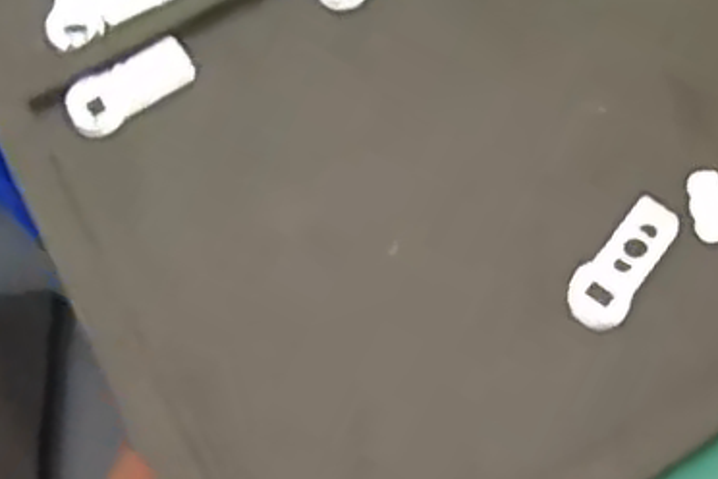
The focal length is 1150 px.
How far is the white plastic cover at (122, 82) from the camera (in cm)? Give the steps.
Endpoints: (69, 120), (191, 59)
True size ≈ 6.1 cm
Size in the image = √((191 − 69)² + (120 − 59)²) = 136 px
Depth = focal length × true size / size in the image = 1150 × 6.1 / 136 = 51.6 cm
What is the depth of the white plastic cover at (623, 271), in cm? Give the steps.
Endpoints: (658, 201), (580, 325)
True size ≈ 5.9 cm
Size in the image = √((658 − 580)² + (325 − 201)²) = 146 px
Depth = focal length × true size / size in the image = 1150 × 5.9 / 146 = 46.5 cm
